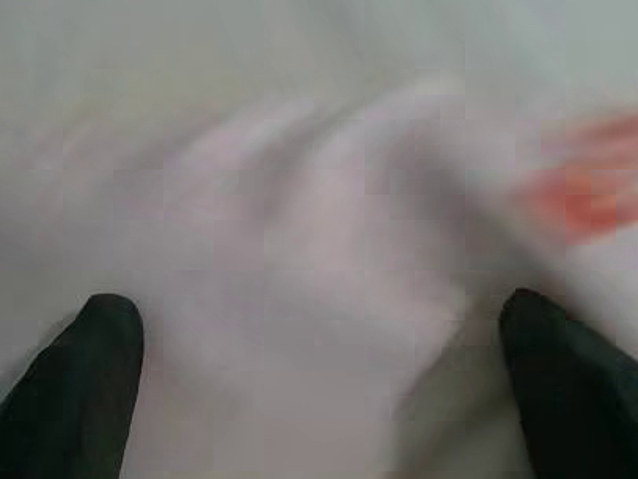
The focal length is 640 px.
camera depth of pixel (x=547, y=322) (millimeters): 95
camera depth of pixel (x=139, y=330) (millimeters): 93
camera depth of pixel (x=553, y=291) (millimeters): 113
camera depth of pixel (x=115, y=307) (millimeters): 95
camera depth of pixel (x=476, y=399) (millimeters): 101
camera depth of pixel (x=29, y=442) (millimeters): 66
